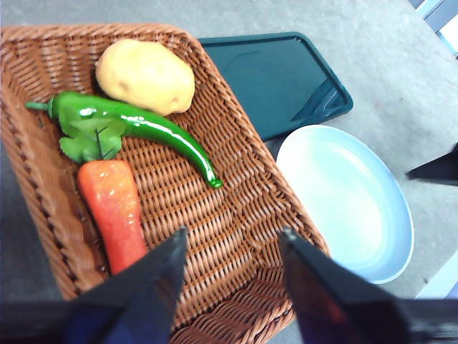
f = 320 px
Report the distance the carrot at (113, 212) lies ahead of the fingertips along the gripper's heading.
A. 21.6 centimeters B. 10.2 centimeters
B.

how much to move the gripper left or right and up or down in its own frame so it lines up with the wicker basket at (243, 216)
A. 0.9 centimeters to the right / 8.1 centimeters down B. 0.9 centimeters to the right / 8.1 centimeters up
A.

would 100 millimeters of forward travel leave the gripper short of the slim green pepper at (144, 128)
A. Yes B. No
A.

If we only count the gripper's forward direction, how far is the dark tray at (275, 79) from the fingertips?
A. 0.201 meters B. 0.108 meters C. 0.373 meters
C.

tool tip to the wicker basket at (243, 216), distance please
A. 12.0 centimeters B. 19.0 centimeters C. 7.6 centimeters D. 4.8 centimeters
B.

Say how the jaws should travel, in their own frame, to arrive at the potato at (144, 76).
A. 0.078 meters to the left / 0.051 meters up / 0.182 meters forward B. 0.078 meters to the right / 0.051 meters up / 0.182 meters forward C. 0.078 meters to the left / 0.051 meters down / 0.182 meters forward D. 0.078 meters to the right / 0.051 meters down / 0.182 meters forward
A.

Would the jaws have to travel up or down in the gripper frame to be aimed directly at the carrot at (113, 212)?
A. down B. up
A.

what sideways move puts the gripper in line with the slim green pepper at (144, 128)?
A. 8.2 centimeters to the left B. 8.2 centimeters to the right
A.

